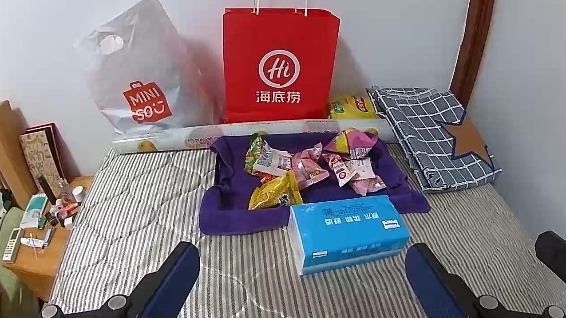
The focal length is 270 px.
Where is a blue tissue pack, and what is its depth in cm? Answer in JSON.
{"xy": [347, 235], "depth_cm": 34.2}
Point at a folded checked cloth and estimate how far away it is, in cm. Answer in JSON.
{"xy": [436, 137], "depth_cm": 59.7}
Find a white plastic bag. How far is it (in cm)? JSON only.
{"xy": [139, 71], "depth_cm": 42.0}
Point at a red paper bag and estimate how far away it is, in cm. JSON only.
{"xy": [281, 66], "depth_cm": 52.6}
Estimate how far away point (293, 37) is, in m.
0.49
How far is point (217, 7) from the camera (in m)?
0.52
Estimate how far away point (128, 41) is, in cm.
36.0
